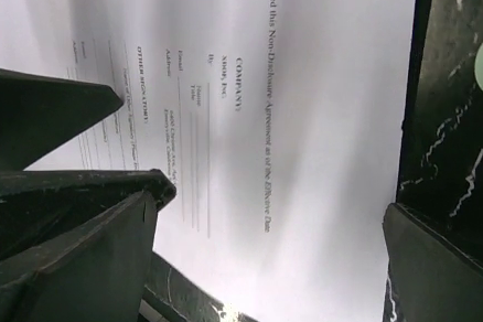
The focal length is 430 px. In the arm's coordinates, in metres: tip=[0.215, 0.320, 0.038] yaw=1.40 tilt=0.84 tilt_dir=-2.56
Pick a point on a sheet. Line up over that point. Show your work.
Sheet: pixel (243, 14)
Spot straight below the gripper: (309, 190)
Offset right in the image ≈ -0.029 m
Offset up in the image ≈ 0.066 m
Image right, in the arm's axes = (cos(yaw), sin(yaw)) = (cos(1.40), sin(1.40)) = (0.170, 0.985)
Image up, in the arm's axes = (-sin(yaw), cos(yaw)) = (-0.985, 0.170)
Move = offset right × image right + offset up × image up = -0.029 × (0.170, 0.985) + 0.066 × (-0.985, 0.170) = (-0.070, -0.017) m
New position = tip + move = (0.215, 0.320) + (-0.070, -0.017) = (0.145, 0.303) m
Distance to move = √((-0.070)² + (-0.017)²) = 0.072 m
Lined up to begin with (within 0.02 m)? 0.072 ≥ 0.02, so no
